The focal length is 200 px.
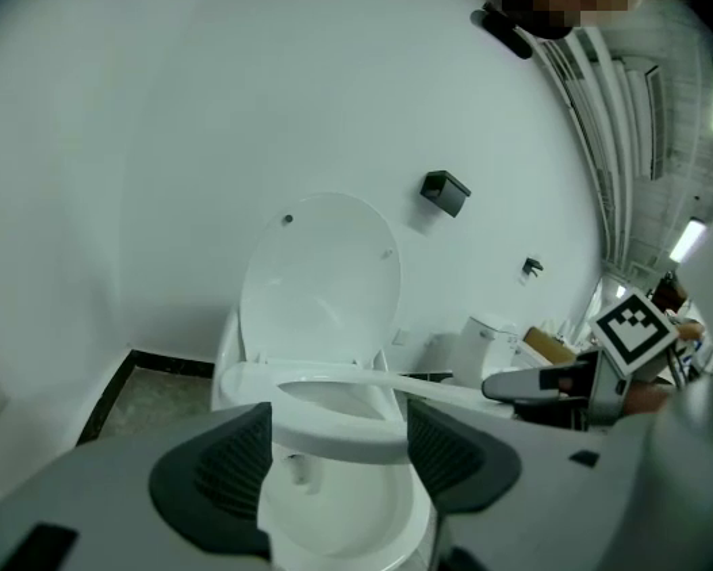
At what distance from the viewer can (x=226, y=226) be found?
23.04 inches

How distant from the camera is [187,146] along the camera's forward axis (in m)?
0.451

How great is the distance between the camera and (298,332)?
0.431m

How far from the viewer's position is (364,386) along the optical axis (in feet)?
1.474

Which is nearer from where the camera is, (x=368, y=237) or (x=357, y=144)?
(x=368, y=237)

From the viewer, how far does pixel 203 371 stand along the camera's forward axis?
68.2 cm

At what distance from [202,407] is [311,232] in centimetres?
75.3

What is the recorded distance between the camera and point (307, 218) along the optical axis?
405 mm

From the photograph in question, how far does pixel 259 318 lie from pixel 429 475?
1.301 ft

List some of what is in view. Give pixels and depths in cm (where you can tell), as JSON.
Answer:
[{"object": "bowl", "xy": [347, 535]}, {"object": "lid", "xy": [324, 278], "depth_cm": 44.5}]

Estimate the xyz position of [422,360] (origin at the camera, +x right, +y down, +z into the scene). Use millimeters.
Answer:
(428, 472, 1219)

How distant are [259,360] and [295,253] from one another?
240 mm

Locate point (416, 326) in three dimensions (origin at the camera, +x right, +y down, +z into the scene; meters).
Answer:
(0.325, 0.221, 1.075)

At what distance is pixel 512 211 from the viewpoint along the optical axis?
106.5cm

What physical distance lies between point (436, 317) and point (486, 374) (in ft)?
1.309

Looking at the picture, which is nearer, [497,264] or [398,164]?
[398,164]

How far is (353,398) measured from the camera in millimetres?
415

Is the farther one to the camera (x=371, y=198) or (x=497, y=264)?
(x=497, y=264)
